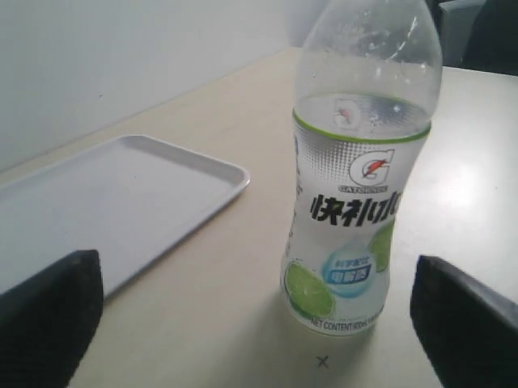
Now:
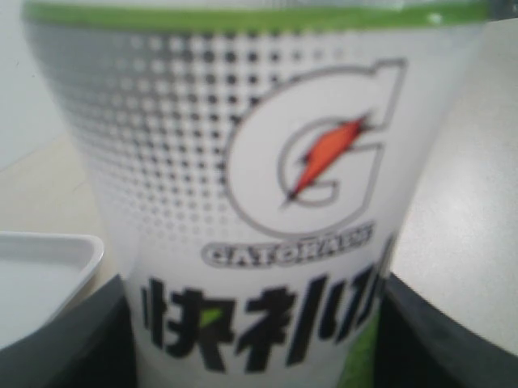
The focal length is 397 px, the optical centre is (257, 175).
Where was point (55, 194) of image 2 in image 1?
[207, 131]
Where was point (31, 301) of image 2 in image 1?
[205, 194]
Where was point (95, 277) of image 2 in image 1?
[242, 194]
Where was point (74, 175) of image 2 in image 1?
[218, 121]
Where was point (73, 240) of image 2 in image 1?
[228, 167]
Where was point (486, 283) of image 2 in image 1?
[479, 264]
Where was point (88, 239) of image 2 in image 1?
[238, 169]
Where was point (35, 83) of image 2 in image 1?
[199, 43]
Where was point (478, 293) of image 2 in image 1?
[472, 267]
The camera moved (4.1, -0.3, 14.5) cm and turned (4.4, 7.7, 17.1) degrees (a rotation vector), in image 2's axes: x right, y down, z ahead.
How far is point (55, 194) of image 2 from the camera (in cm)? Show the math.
In image 1: (207, 131)
Lens distortion: small
Corrected for the turn = (207, 131) rotated by (-4.4, -7.7, -17.1) degrees = (146, 186)
Parallax in x = 146 − 55 = 91 px
Pixels from centre = 146 − 257 = -111 px
Depth = (focal length × move right − pixels from centre × move ahead) ÷ parallax = (397 × 4.1 − (-111) × 14.5) ÷ 91 = (1627.7 − (-1609.5)) ÷ 91 = 3237.2 ÷ 91 = 35.6 cm
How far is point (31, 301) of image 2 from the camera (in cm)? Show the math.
In image 1: (205, 194)
Lens distortion: small
Corrected for the turn = (205, 194) rotated by (-4.4, -7.7, -17.1) degrees = (162, 248)
Parallax in x = 162 − 31 = 131 px
Pixels from centre = 162 − 257 = -95 px
Depth = (focal length × move right − pixels from centre × move ahead) ÷ parallax = (397 × 4.1 − (-95) × 14.5) ÷ 131 = (1627.7 − (-1377.5)) ÷ 131 = 3005.2 ÷ 131 = 22.9 cm
